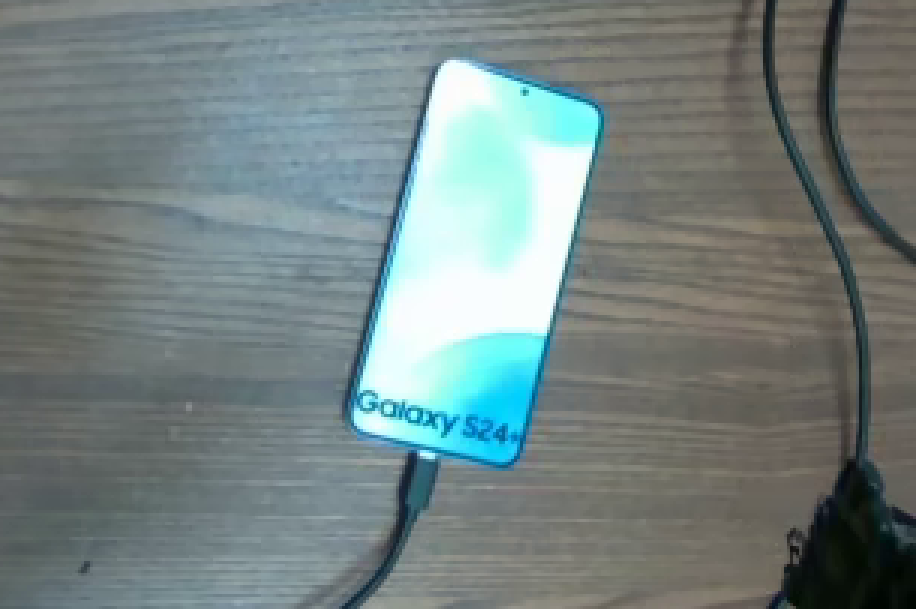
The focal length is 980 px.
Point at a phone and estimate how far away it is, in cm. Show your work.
Pixel: (448, 376)
Edge pixels: (428, 449), (522, 76)
Apparent size = sqrt((522 - 428)^2 + (449 - 76)^2) = 385 px
True size: about 15.8 cm
Depth = focal length * true size / apparent size = 980 * 15.8 / 385 = 40.2 cm
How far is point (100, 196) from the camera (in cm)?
38.0
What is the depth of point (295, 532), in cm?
39.2
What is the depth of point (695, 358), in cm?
43.0
